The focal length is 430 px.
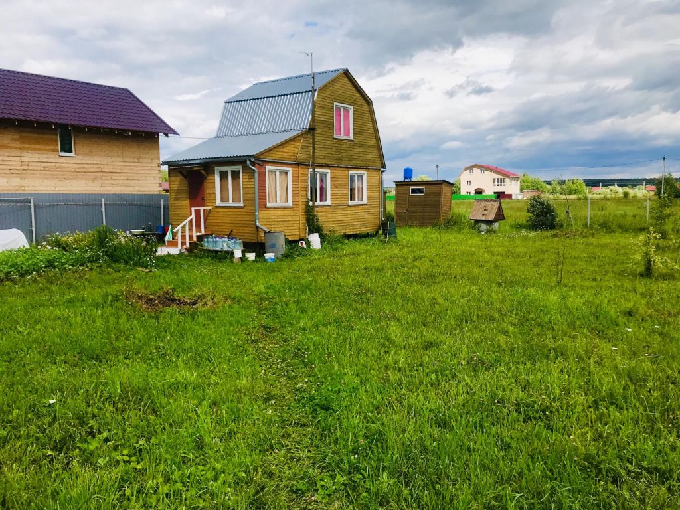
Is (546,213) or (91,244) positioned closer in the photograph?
(91,244)

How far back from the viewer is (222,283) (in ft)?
33.7

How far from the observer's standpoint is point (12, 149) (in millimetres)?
18219

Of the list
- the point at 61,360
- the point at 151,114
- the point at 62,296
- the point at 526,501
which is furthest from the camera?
the point at 151,114

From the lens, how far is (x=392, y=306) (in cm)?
800

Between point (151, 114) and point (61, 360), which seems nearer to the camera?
point (61, 360)

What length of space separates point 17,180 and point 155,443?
1960 centimetres

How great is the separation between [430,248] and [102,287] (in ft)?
37.6

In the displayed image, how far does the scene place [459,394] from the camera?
14.9 feet

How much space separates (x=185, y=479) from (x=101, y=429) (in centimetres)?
128

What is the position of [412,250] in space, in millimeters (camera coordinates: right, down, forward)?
(2723, -188, 16141)

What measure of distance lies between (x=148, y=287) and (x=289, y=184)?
8279 millimetres

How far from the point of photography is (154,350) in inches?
233

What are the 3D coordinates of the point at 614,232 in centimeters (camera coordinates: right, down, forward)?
(1304, -106, 2028)

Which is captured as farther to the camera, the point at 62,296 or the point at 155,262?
the point at 155,262

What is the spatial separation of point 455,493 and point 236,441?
6.21 ft

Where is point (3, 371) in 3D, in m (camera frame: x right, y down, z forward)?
(-4.09, 1.42, 5.20)

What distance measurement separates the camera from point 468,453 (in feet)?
11.7

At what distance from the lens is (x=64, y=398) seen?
4539 millimetres

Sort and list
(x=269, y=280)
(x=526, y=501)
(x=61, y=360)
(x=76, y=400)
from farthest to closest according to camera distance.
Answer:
(x=269, y=280) > (x=61, y=360) > (x=76, y=400) > (x=526, y=501)

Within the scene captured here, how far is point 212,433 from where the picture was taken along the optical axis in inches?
154

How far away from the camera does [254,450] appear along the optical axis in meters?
3.74

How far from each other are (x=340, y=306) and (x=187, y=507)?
5228mm
